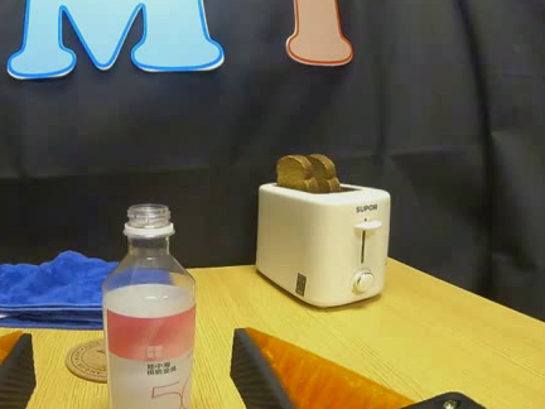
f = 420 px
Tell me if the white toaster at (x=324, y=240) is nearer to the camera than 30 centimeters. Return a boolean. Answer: False
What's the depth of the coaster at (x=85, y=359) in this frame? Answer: About 33.5 centimeters.
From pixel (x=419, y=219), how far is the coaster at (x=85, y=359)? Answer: About 67.4 centimeters.
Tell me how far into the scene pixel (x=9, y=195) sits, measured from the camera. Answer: About 54.6 centimeters.
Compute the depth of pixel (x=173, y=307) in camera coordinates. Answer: About 22.1 centimeters.
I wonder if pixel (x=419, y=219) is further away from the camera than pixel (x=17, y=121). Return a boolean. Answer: True
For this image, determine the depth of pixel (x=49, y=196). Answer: About 57.1 centimeters.
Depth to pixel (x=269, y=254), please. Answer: About 62.5 centimeters.
